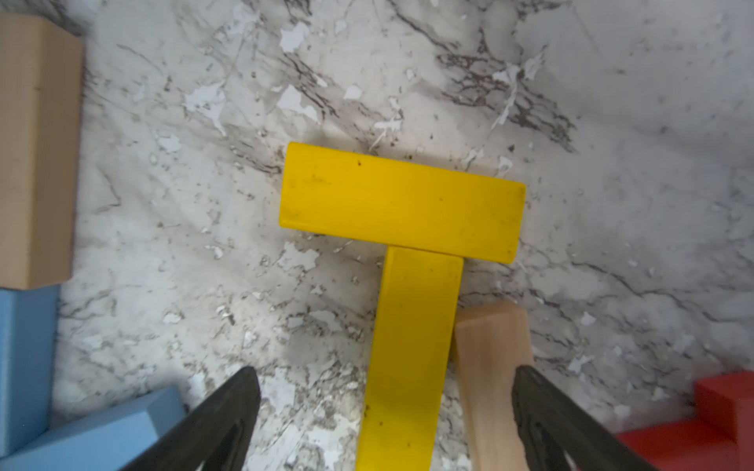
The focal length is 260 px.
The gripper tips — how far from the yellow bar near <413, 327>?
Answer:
0.023m.
